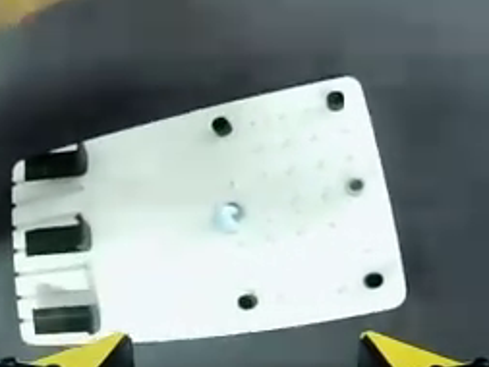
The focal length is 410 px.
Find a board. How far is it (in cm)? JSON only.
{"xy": [285, 269], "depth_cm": 25.8}
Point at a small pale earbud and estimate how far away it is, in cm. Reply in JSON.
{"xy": [229, 217], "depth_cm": 26.5}
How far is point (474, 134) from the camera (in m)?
0.256
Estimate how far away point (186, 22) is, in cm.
32.0
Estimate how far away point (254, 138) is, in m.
0.280
